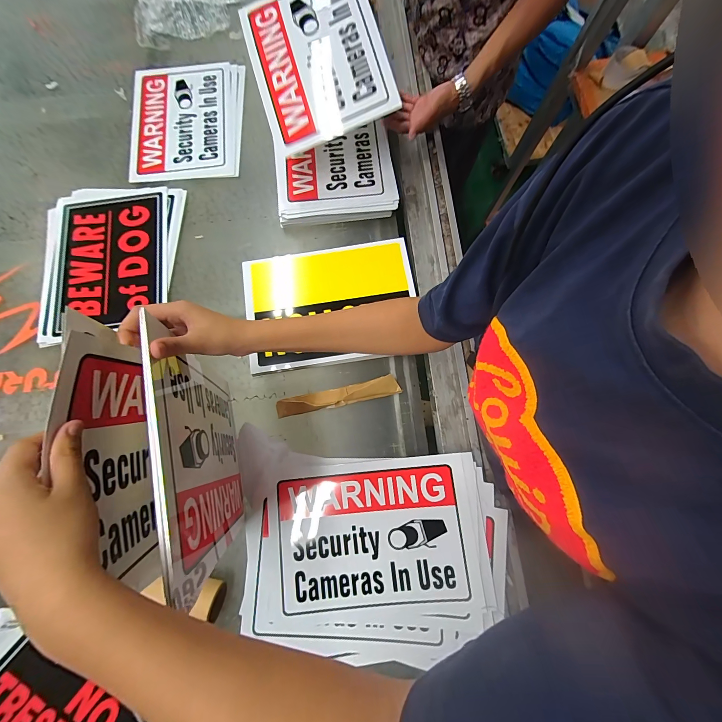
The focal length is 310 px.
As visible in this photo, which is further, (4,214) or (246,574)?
(4,214)

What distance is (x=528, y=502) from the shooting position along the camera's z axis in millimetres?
252

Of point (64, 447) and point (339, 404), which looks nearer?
point (64, 447)

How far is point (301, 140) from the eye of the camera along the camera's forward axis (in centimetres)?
59.5

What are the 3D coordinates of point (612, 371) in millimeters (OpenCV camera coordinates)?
(147, 6, 179)

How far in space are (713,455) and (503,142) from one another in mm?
1910

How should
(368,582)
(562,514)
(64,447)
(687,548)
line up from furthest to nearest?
(368,582) → (64,447) → (562,514) → (687,548)

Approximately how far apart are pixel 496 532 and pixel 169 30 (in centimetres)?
144.6

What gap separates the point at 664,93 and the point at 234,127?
89.7 cm

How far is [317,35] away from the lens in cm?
60.0

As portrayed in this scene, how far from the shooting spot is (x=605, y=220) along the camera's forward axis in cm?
19.6

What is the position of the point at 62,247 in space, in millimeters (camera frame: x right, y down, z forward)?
(-679, -258, 697)

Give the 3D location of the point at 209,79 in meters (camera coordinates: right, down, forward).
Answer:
(-0.404, -0.747, 0.814)

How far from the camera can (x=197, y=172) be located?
0.749m

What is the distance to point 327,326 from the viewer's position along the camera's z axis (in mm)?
405

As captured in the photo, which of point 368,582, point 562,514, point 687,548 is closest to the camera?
point 687,548

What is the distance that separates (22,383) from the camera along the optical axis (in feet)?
2.104

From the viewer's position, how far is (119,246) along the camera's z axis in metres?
0.691

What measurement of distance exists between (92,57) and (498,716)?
1.473 m

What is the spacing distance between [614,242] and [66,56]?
1390mm

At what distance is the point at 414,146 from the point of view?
28.66 inches

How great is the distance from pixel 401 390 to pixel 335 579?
0.354 metres

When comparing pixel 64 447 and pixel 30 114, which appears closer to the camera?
pixel 64 447
